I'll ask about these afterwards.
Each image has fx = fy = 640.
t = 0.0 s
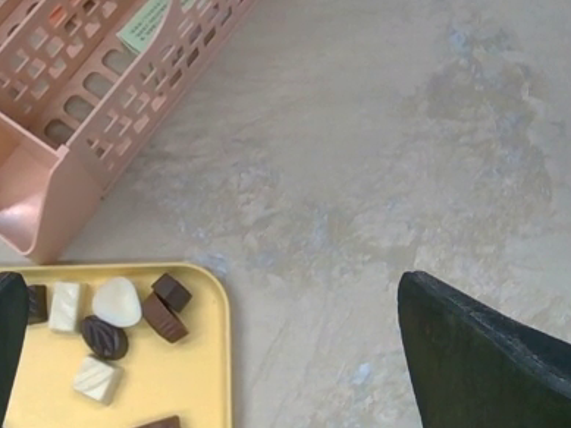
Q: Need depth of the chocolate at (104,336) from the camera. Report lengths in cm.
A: 41.0 cm
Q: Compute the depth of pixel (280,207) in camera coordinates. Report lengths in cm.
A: 45.3 cm
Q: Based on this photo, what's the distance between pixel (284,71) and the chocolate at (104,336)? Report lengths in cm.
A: 23.4 cm
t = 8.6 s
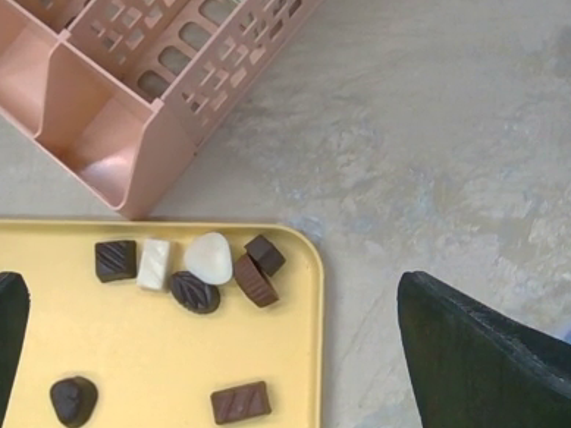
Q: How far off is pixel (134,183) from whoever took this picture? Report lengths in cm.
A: 39.1 cm
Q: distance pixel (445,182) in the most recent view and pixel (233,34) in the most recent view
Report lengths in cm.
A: 16.5 cm
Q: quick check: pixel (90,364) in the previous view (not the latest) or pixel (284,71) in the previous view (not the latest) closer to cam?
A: pixel (90,364) in the previous view (not the latest)
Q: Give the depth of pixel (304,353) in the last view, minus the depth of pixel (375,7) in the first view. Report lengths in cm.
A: -9.4 cm
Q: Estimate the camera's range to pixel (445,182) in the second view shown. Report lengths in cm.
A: 42.5 cm
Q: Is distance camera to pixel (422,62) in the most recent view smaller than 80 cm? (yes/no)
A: yes
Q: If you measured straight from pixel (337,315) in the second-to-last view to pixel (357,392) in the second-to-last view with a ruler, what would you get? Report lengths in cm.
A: 5.1 cm
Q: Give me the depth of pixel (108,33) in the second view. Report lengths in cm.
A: 41.2 cm
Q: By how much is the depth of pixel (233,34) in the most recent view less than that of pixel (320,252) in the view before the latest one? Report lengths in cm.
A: 5.9 cm
